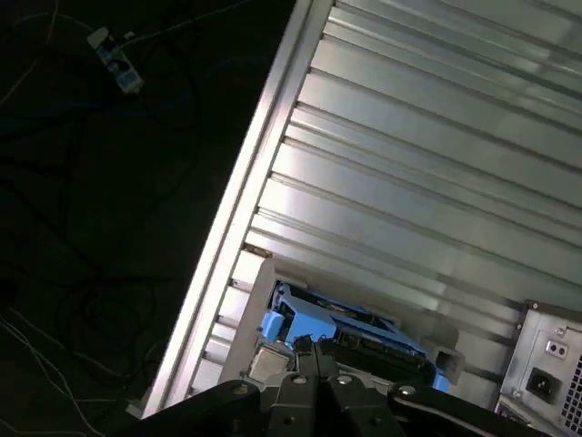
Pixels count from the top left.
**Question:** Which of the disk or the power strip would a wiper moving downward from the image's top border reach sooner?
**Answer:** The power strip.

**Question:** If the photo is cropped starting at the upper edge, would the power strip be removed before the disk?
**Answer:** Yes.

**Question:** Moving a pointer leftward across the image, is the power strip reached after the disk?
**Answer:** Yes.

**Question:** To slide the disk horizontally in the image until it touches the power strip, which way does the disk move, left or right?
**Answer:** Left.

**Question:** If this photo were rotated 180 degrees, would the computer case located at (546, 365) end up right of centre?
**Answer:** No.

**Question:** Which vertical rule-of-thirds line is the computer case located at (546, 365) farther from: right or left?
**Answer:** Left.

